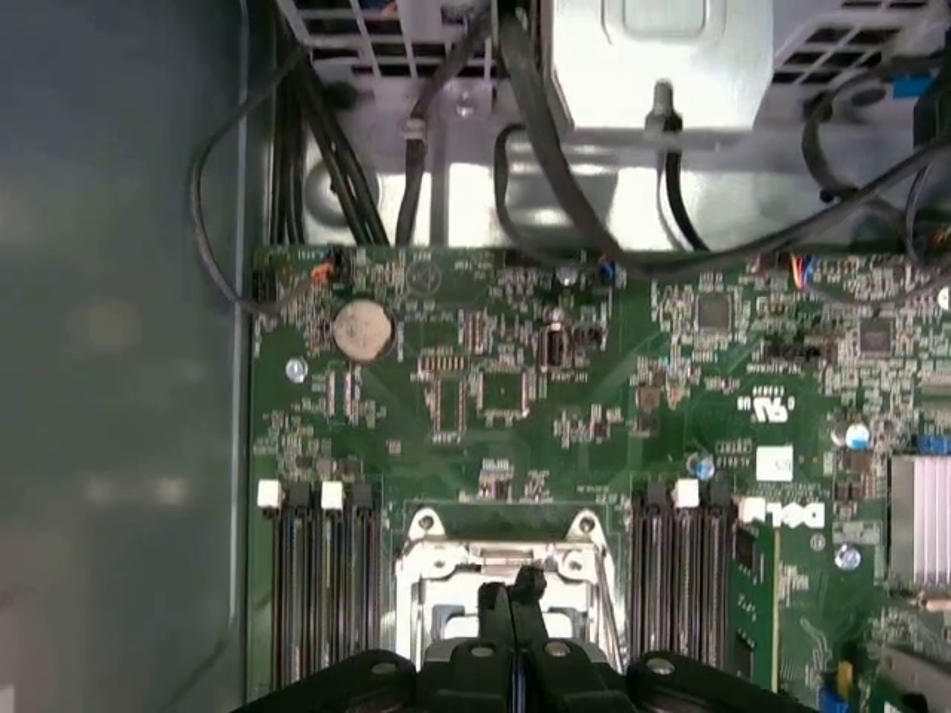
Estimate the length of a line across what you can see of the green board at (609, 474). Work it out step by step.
Real size ≈ 22.8 cm
Edges: (252, 455), (887, 489)
Size in pixels = √((887 - 252)² + (489 - 455)²) = 636 px
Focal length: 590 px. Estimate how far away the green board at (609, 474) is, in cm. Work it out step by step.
Depth = focal length × real size / size in pixels = 590 × 22.8 / 636 = 21.2 cm
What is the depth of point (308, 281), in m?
0.19
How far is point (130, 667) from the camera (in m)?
0.14
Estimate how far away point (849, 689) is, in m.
0.20
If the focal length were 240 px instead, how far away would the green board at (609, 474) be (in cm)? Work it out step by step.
Depth = focal length × real size / size in pixels = 240 × 22.8 / 636 = 8.6 cm
